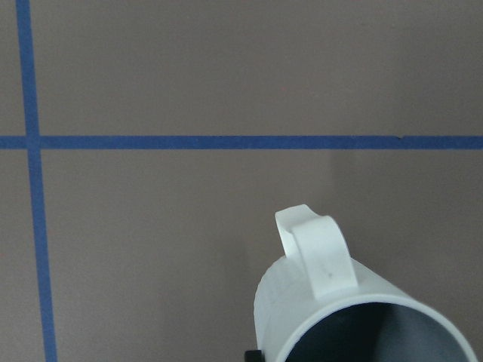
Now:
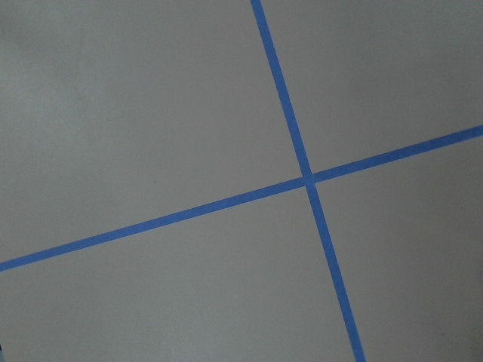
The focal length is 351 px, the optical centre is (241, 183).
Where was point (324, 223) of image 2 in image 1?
[42, 204]
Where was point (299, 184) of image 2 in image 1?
[22, 144]
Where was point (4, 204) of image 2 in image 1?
out of view
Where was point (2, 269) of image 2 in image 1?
out of view
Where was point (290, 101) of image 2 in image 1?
[31, 25]
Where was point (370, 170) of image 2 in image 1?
[115, 153]
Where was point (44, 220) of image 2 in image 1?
out of view
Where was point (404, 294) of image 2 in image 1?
[120, 315]
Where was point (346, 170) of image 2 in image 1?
[85, 143]
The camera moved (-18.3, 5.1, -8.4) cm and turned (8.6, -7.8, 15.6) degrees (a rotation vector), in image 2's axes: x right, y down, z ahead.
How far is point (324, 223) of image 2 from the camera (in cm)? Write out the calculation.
In image 1: (42, 204)
Lens distortion: small
Corrected for the turn = (42, 204) rotated by (-8.6, 7.8, -15.6) degrees = (115, 299)
Parallax in x = 115 − 324 = -209 px
Pixels from centre = 115 − 241 = -126 px
Depth = (focal length × move right − pixels from centre × move ahead) / parallax = (351 × (-18.3) − (-126) × (-8.4)) / (-209) = (-6423.3 − 1058.4) / (-209) = -7481.7 / (-209) = 35.8 cm
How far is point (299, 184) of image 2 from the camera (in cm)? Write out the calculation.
In image 1: (22, 144)
Lens distortion: small
Corrected for the turn = (22, 144) rotated by (-8.6, 7.8, -15.6) degrees = (87, 247)
Parallax in x = 87 − 299 = -212 px
Pixels from centre = 87 − 241 = -154 px
Depth = (focal length × move right − pixels from centre × move ahead) / parallax = (351 × (-18.3) − (-154) × (-8.4)) / (-212) = (-6423.3 − 1293.6) / (-212) = -7716.9 / (-212) = 36.4 cm
